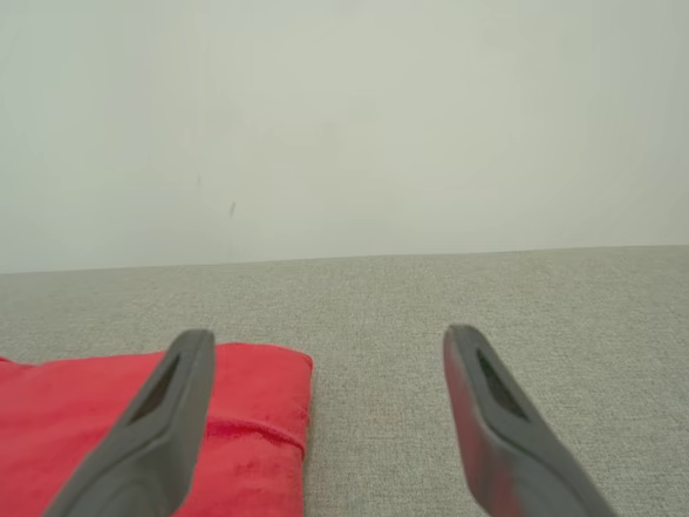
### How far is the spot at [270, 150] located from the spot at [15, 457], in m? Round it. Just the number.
0.47

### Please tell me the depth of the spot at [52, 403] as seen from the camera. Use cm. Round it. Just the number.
25

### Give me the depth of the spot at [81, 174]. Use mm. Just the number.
663

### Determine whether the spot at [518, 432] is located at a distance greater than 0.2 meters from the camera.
Nope

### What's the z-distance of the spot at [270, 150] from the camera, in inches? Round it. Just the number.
25

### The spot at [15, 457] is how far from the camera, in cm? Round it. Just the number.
22

